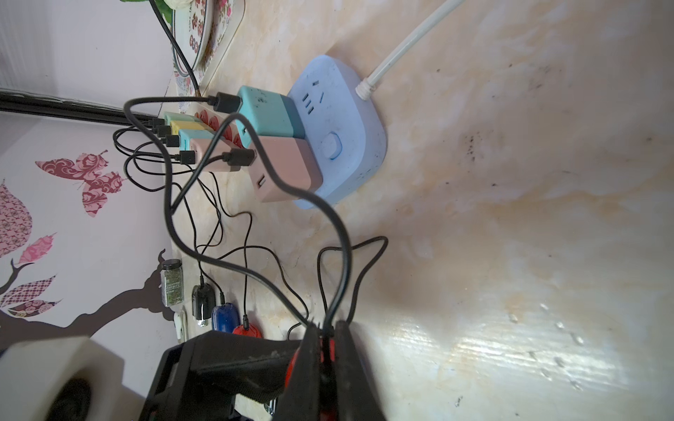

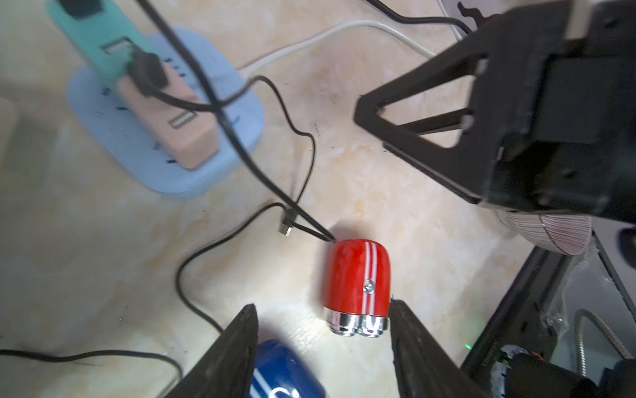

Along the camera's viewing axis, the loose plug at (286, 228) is 196 mm out.
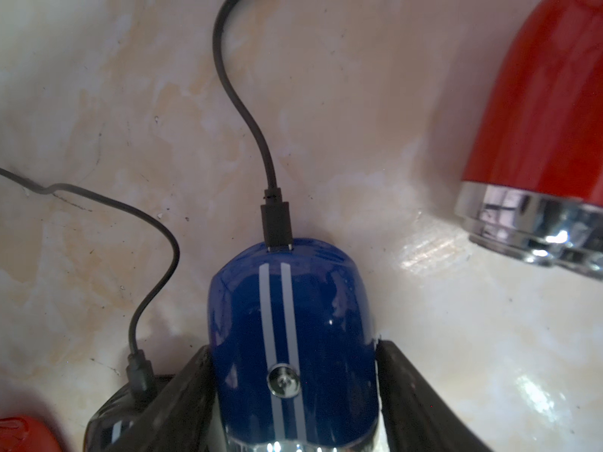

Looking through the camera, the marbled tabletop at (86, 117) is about 100 mm away.
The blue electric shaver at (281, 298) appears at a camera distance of 76 mm.
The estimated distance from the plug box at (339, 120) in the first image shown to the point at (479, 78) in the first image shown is 87 mm.
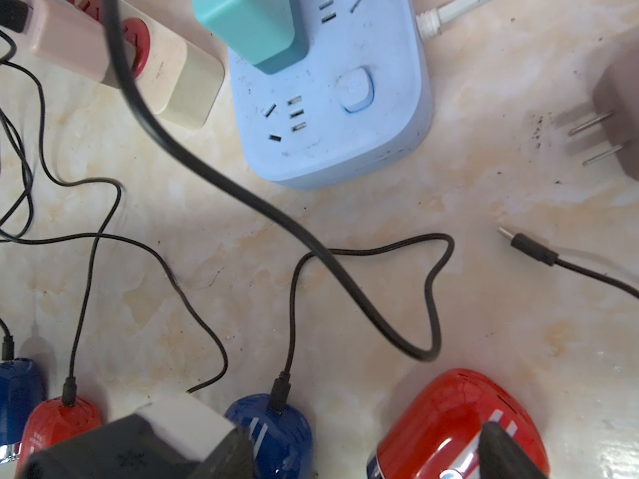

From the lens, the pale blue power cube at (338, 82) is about 159 mm away.
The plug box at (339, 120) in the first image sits 172 mm from the camera.
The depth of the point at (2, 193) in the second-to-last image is 111 mm.
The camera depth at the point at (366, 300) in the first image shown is 202 mm.
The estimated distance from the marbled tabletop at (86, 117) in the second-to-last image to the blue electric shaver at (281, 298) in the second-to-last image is 106 mm.
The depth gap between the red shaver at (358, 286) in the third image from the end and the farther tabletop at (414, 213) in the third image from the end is 72 mm.
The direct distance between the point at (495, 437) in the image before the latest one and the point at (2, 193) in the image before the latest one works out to 238 mm.
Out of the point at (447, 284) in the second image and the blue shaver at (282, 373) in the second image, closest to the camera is the blue shaver at (282, 373) in the second image.
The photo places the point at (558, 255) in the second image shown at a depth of 327 mm.
